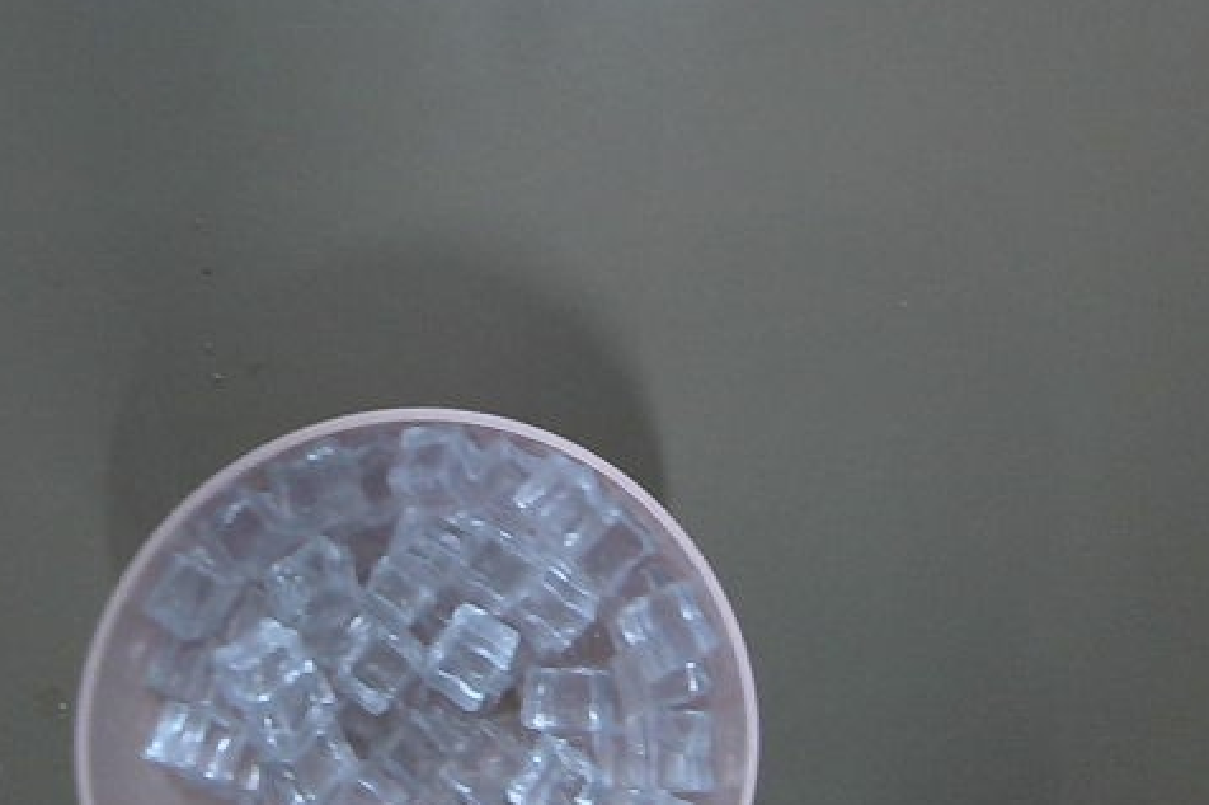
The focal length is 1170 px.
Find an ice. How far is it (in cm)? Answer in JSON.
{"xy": [468, 666], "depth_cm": 39.5}
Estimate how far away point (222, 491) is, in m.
0.355
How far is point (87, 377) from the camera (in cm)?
43.1
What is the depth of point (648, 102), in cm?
43.2
